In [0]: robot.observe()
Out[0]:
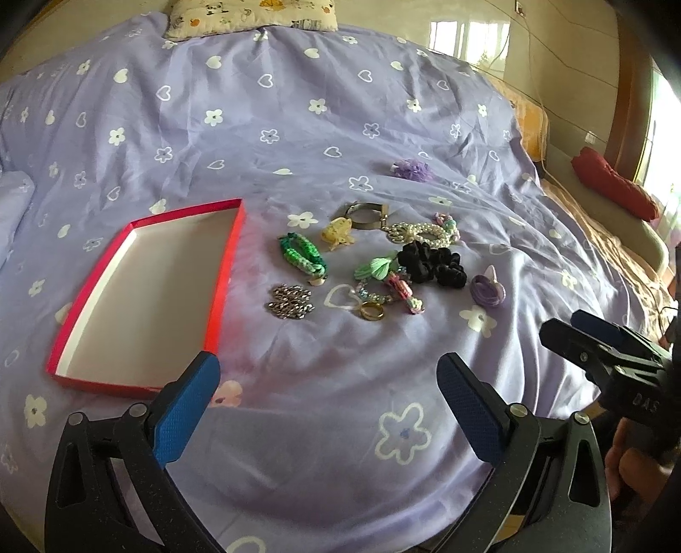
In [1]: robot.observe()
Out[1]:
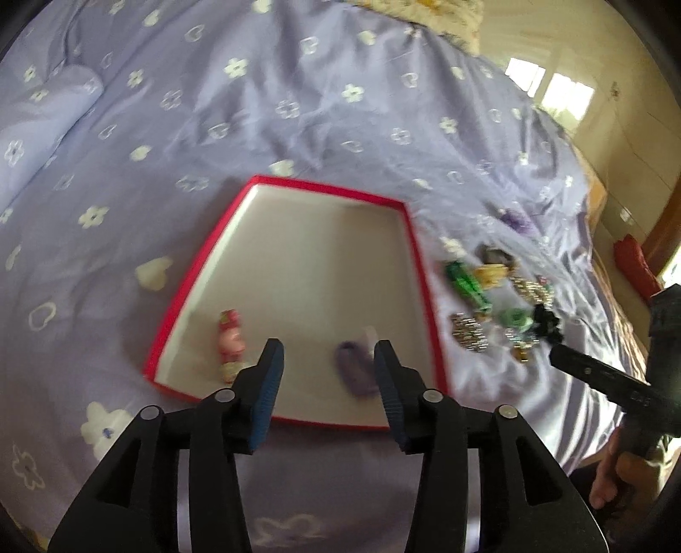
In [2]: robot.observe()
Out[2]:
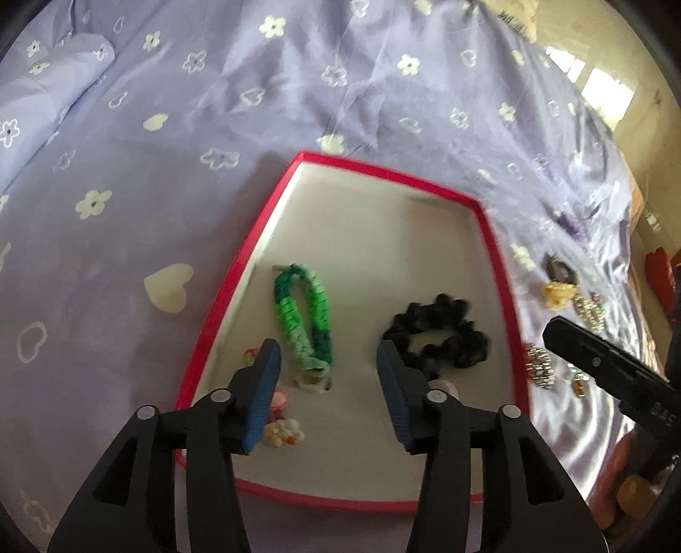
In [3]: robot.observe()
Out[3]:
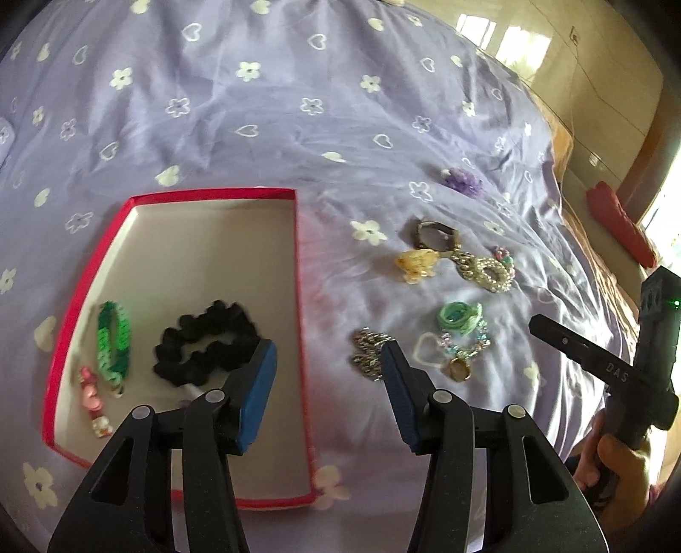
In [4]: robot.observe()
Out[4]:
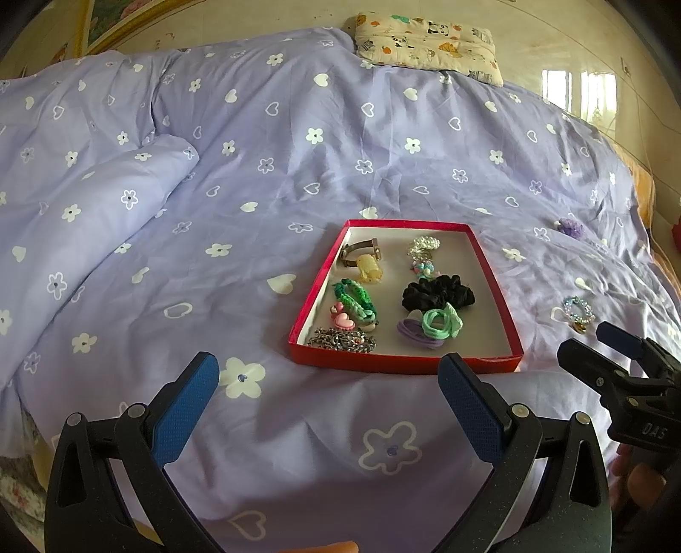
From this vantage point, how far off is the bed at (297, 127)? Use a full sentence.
Looking through the camera, the bed at (297, 127) is about 55.3 centimetres away.
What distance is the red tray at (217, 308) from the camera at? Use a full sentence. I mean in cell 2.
From where the picture was taken, the red tray at (217, 308) is about 14.3 centimetres away.
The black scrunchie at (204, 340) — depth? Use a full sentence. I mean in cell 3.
The camera depth at the black scrunchie at (204, 340) is 17.9 centimetres.
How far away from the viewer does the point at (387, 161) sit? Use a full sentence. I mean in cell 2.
The camera sees the point at (387, 161) at a depth of 30.4 centimetres.
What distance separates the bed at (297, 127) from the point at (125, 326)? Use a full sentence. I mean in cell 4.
As the crow flies, the bed at (297, 127) to the point at (125, 326) is 55.0 centimetres.
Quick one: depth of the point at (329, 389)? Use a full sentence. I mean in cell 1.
The range from the camera to the point at (329, 389) is 18.2 centimetres.
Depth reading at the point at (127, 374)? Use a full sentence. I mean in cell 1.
The point at (127, 374) sits 14.0 centimetres from the camera.
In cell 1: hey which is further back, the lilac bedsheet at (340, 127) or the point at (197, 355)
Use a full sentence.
Measured from the camera, the farther of the lilac bedsheet at (340, 127) and the point at (197, 355) is the lilac bedsheet at (340, 127).
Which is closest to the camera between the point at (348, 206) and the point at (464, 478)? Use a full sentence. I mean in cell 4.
The nearer to the camera, of the point at (348, 206) and the point at (464, 478), is the point at (464, 478).
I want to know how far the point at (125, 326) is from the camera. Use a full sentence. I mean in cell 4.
The depth of the point at (125, 326) is 25.3 centimetres.
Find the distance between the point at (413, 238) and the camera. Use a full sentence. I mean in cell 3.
The camera depth at the point at (413, 238) is 30.9 centimetres.
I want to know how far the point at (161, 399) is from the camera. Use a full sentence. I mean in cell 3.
The camera is separated from the point at (161, 399) by 15.0 centimetres.
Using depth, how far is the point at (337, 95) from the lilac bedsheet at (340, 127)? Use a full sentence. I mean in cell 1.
The segment joining the point at (337, 95) and the lilac bedsheet at (340, 127) has a length of 7.4 centimetres.
